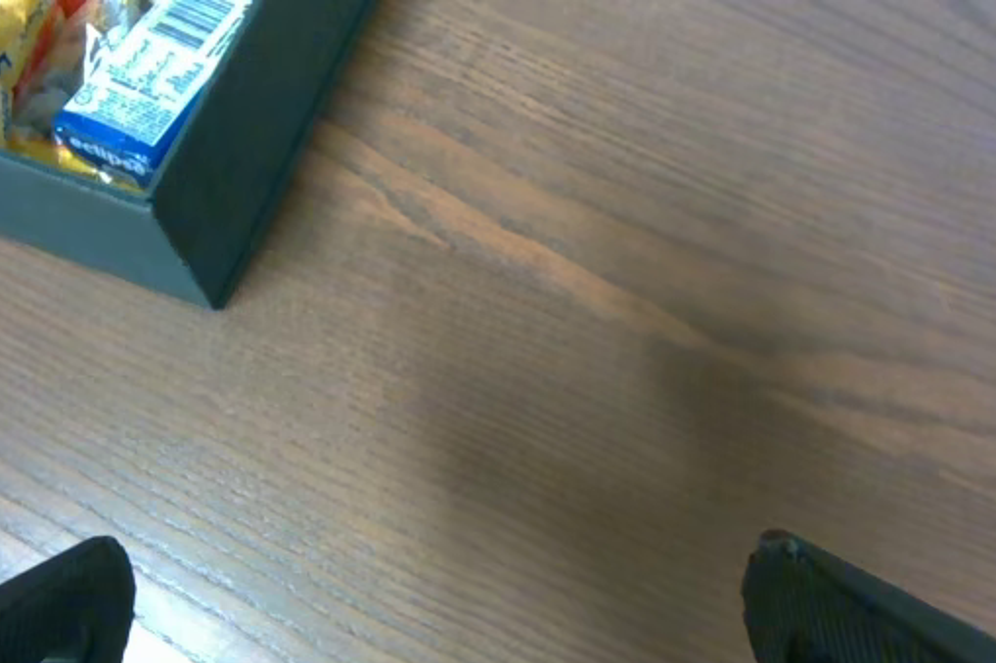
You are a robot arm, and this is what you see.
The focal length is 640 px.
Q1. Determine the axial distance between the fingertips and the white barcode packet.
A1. About 0.128m along the axis.

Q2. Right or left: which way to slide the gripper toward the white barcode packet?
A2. That's left.

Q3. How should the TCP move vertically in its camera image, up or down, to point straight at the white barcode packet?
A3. Should be up.

